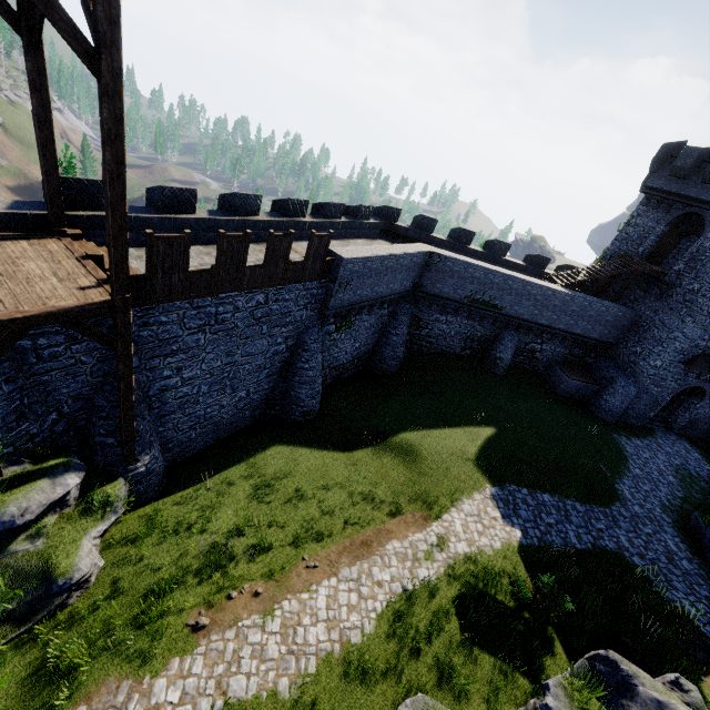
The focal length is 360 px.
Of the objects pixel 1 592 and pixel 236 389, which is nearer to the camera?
pixel 1 592

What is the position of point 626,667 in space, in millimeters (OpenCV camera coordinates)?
(7396, 8515, 9680)

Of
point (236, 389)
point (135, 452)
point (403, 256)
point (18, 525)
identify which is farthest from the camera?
point (403, 256)

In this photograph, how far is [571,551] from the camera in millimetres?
13383

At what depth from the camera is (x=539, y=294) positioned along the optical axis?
23.5m

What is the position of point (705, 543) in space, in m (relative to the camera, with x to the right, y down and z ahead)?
(16.79, 9.02, 17.03)

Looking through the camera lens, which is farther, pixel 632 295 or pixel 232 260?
pixel 632 295

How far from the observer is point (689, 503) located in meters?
20.2

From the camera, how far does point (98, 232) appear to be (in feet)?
37.7

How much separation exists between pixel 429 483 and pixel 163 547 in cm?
1064

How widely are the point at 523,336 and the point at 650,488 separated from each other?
37.9 ft

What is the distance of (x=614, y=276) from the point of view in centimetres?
2589

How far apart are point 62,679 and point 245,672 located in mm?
3999

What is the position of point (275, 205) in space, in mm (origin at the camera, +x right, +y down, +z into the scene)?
(-3914, -7362, 17516)

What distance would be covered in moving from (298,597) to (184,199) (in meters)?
14.0

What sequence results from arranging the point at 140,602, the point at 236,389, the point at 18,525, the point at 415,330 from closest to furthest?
the point at 18,525, the point at 140,602, the point at 236,389, the point at 415,330

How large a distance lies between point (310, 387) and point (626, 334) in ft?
77.7

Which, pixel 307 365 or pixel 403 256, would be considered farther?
pixel 403 256

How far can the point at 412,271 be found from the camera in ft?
68.5

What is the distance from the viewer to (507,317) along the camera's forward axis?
2448cm

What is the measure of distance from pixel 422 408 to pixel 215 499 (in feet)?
40.2

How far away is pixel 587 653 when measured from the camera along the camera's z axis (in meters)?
11.4

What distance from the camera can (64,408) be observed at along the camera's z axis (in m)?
10.2
